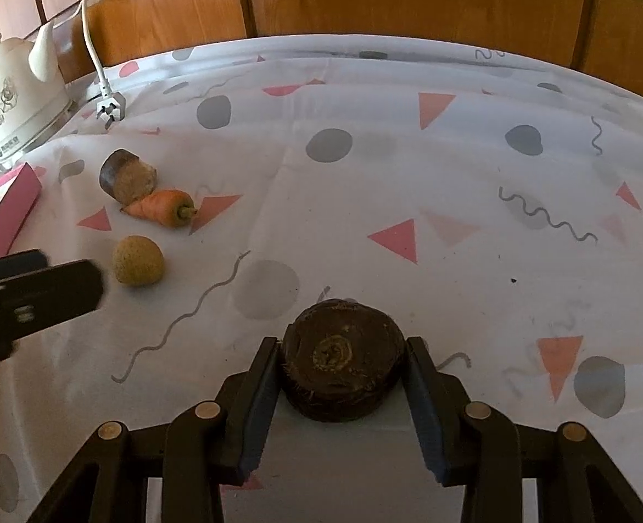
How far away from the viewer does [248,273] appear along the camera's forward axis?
0.154 metres

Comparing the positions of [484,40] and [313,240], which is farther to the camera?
[484,40]

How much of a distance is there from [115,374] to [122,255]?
0.180ft

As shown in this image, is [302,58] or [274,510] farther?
[302,58]

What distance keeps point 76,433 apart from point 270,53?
0.374 metres

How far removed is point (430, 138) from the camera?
0.205 meters

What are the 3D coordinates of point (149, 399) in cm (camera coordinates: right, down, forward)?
(-6.9, 5.5, 11.5)

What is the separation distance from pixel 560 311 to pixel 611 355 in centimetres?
3.5

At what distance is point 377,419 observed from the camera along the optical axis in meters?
0.108

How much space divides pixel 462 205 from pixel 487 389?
0.100 metres

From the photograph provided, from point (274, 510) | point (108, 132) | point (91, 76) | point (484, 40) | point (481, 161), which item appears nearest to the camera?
point (274, 510)

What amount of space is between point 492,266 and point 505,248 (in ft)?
0.050

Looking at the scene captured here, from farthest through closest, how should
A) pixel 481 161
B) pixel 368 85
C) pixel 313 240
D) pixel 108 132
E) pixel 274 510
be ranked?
pixel 108 132
pixel 368 85
pixel 481 161
pixel 313 240
pixel 274 510

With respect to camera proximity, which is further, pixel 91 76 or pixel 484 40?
pixel 91 76

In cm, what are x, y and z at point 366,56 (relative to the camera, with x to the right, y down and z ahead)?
(4.5, -21.7, 30.9)

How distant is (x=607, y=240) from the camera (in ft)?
0.474

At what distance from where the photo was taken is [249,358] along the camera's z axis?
126 millimetres

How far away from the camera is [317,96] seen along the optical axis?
21.7 centimetres

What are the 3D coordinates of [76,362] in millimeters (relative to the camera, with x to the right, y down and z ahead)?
(-116, 47, 123)

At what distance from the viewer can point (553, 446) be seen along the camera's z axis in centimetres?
6.1

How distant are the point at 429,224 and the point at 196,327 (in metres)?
0.121

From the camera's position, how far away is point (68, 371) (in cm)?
12.0

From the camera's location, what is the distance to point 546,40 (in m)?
0.251
